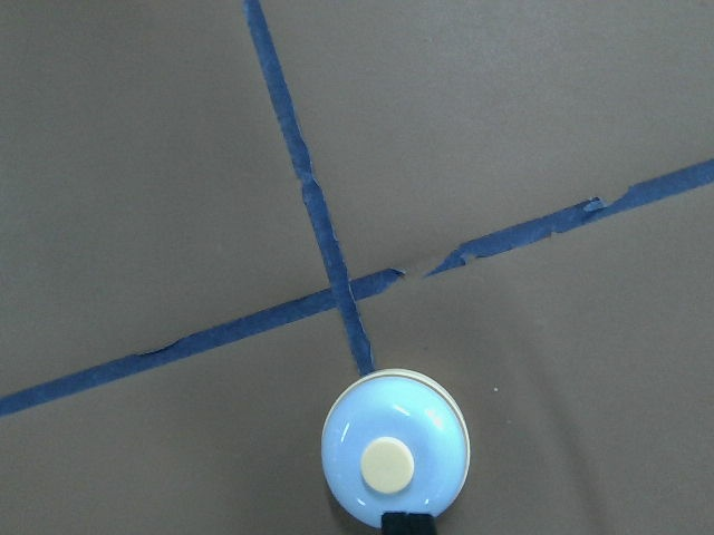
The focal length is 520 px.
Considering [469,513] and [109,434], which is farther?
[109,434]

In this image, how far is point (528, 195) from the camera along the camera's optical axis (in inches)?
9.59

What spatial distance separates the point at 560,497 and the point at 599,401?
4.5 centimetres

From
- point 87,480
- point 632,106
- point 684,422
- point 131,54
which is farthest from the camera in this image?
point 131,54

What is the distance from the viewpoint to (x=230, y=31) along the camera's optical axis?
0.281 meters

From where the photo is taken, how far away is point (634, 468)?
0.727 feet

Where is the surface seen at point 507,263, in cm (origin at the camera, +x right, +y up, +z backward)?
(6.9, 0.1, -24.1)

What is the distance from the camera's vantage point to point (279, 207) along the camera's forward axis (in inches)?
10.37

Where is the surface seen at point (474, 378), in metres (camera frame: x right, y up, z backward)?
(0.053, -0.052, -0.237)

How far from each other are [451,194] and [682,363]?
0.413 feet

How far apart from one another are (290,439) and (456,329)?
9.5cm

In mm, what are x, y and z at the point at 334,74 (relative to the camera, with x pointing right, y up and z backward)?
(-13, 100, -268)

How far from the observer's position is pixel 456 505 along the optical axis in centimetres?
23.1

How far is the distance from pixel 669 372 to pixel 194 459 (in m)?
0.224

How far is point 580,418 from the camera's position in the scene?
0.747 ft

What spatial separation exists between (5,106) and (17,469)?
0.204 m

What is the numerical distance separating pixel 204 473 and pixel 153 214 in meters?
0.135

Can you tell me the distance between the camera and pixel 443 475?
20.3cm

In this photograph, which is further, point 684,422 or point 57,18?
point 57,18

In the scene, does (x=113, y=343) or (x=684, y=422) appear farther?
(x=113, y=343)

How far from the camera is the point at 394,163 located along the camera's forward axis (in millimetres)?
257

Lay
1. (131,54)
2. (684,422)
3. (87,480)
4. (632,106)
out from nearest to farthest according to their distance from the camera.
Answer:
1. (684,422)
2. (632,106)
3. (87,480)
4. (131,54)

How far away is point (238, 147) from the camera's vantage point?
0.271 meters
